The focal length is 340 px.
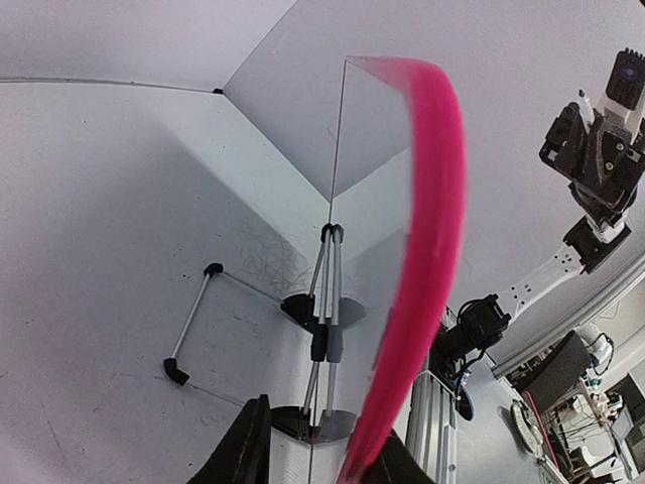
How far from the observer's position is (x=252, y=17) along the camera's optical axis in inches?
25.84

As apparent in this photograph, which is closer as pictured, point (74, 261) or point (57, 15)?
point (74, 261)

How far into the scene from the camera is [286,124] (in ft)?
2.658

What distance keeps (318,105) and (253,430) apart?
785mm

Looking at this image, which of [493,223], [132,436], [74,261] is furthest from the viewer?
[493,223]

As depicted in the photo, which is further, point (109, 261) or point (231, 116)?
point (231, 116)

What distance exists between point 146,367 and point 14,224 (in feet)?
0.567

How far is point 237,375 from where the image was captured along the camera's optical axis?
0.995 feet

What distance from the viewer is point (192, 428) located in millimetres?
233

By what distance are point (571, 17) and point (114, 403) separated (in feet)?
3.342

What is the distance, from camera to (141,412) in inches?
8.34

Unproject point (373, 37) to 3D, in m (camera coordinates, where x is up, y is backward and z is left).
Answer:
(0.453, -0.691, -0.137)

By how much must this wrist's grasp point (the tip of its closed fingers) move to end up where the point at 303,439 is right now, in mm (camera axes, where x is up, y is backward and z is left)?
(-144, -199, 10)

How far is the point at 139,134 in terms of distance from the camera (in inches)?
17.43

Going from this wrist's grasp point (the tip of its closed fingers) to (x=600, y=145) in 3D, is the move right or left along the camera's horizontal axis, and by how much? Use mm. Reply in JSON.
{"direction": "right", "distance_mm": 219}

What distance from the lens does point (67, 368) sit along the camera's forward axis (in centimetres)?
19.1

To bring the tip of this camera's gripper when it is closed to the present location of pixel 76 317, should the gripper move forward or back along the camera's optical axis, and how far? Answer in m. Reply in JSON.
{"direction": "forward", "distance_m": 0.128}

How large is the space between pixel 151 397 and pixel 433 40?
80.7 cm

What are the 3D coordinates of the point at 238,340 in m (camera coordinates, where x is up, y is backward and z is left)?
(-0.107, -0.335, 0.077)

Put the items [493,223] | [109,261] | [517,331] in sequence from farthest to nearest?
[517,331] > [493,223] > [109,261]

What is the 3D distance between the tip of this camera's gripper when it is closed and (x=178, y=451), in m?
0.191

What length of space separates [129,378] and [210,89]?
75.1 cm

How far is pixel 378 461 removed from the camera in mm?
64

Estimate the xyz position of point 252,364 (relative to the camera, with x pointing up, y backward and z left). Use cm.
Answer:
(-12.9, -32.5, 6.2)

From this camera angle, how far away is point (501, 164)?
67.9 cm

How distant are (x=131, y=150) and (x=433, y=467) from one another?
1.936 feet

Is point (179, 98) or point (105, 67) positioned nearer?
point (105, 67)
